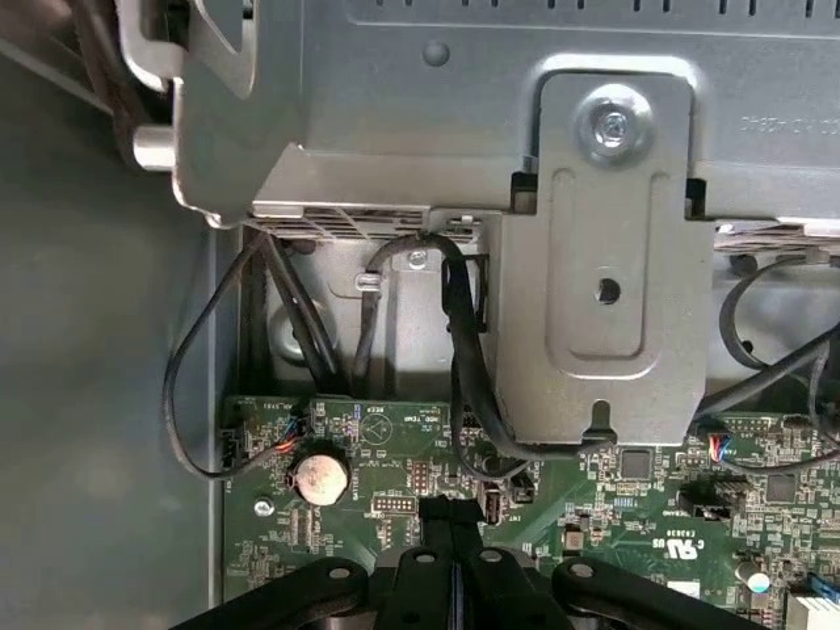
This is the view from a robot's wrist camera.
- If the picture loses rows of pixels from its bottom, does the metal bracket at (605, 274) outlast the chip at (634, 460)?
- yes
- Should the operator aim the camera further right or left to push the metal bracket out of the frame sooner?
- left
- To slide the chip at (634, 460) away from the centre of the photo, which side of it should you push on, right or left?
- left
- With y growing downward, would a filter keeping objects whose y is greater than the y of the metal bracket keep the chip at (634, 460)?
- yes
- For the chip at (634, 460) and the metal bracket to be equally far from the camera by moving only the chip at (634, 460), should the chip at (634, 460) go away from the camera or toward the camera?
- toward the camera
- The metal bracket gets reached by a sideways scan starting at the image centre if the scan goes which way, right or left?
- right
